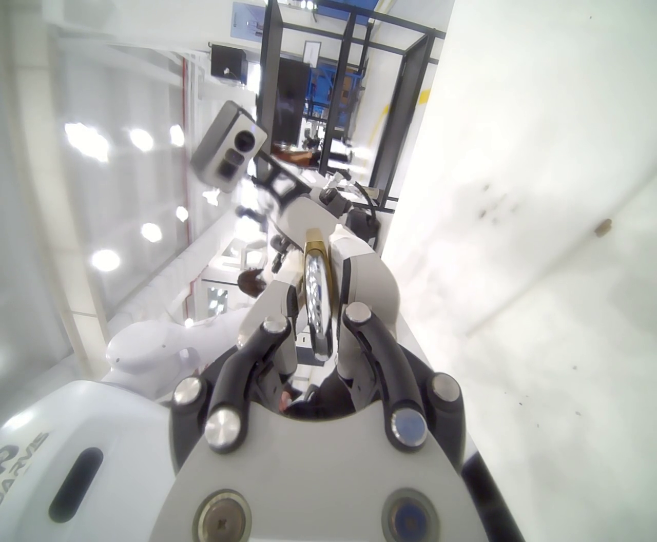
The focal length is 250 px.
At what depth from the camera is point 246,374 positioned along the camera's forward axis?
6.8cm

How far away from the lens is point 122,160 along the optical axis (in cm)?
362.2

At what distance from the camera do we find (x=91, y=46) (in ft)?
9.496

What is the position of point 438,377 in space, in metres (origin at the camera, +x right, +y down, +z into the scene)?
(0.037, 0.037, 0.076)

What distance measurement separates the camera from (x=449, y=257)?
0.354m

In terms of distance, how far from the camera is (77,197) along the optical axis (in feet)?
9.802

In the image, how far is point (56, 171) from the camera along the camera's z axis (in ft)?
8.064

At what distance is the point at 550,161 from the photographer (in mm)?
216

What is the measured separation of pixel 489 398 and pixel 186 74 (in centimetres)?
633.5

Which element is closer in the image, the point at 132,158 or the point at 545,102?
the point at 545,102

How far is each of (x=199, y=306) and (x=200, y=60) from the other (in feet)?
16.599

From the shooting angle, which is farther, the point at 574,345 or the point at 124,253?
the point at 124,253

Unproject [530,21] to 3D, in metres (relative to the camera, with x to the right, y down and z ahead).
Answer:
(0.237, -0.271, 0.244)

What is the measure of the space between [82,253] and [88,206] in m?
0.808

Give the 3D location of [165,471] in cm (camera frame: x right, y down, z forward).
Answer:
(-17.4, 23.4, 25.6)

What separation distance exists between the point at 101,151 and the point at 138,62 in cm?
166.9

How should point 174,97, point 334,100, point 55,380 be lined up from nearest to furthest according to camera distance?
point 334,100 < point 55,380 < point 174,97

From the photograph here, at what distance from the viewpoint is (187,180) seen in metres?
5.225

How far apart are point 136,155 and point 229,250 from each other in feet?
9.259

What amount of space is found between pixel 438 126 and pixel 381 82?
4.404 m

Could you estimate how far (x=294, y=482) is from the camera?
49 mm

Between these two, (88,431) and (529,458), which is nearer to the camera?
(529,458)

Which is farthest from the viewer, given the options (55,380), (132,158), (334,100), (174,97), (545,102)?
(174,97)
